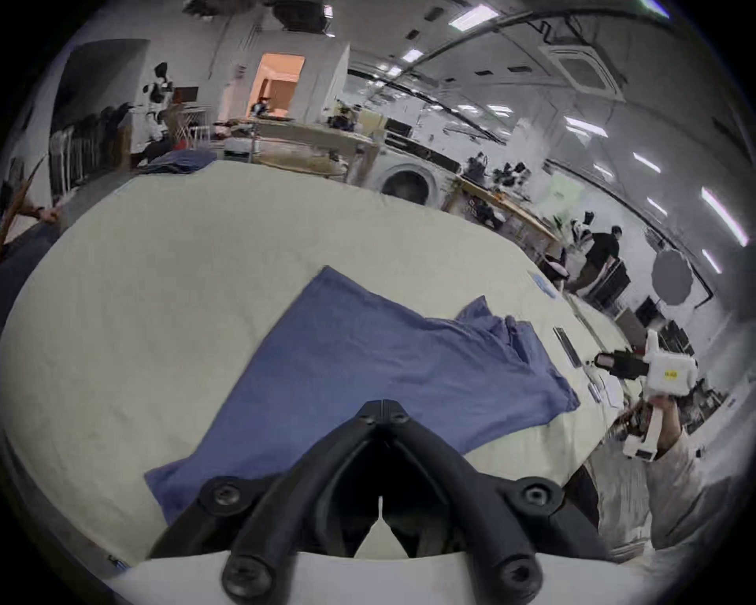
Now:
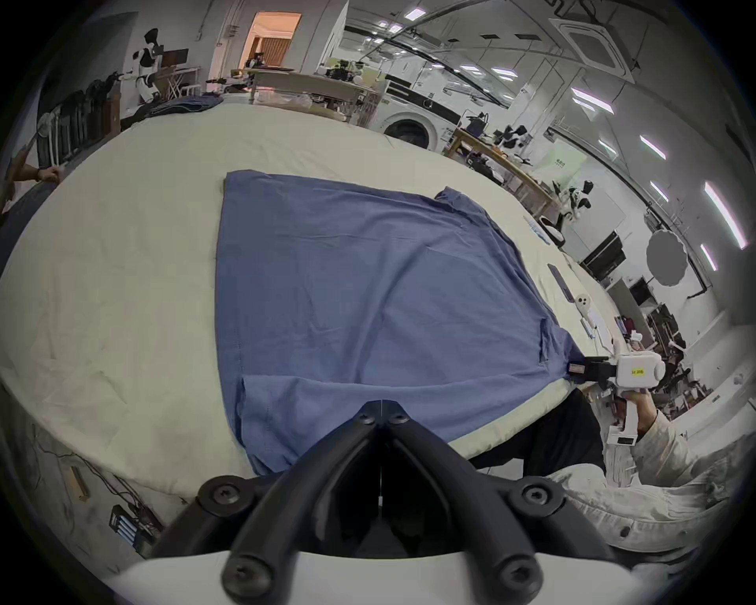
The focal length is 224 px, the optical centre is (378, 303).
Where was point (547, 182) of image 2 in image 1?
[548, 216]
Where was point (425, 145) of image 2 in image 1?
[425, 198]
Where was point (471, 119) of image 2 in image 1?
[471, 162]
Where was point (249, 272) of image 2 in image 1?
[221, 425]
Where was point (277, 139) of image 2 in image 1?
[261, 217]
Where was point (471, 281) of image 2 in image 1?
[465, 391]
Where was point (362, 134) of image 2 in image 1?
[356, 197]
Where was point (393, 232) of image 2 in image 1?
[379, 348]
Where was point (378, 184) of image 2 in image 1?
[367, 275]
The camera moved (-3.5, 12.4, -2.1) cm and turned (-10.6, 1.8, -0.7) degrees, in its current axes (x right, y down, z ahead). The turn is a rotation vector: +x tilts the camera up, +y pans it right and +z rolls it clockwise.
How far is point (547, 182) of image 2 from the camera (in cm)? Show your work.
Match in image 1: (548, 216)
Lens distortion: too large to triangulate
Estimated depth ~ 363.1 cm
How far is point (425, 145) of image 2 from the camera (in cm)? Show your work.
Match in image 1: (425, 198)
Lens distortion: too large to triangulate
Estimated depth ~ 140.0 cm
